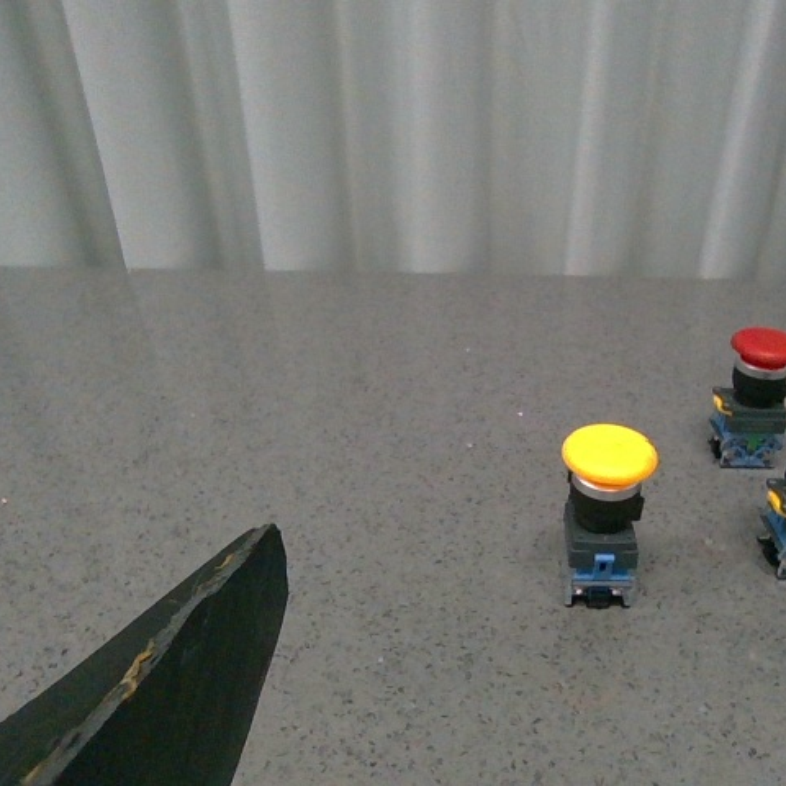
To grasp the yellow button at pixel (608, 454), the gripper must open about 38 mm.
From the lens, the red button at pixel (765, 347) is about 353 mm away.
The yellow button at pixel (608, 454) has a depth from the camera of 263 mm.
